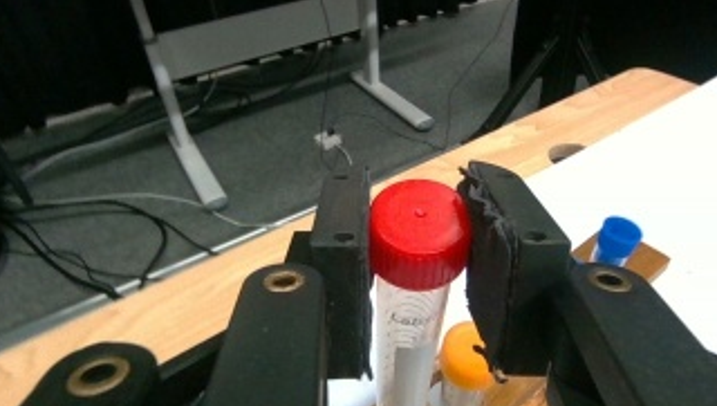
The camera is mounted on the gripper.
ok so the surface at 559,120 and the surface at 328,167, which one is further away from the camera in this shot the surface at 328,167
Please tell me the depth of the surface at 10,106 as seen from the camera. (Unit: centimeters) roughly 171.2 centimeters
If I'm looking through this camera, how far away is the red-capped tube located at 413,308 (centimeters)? roughly 9.8 centimeters
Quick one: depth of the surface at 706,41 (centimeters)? roughly 105.4 centimeters
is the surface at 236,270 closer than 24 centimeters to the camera no
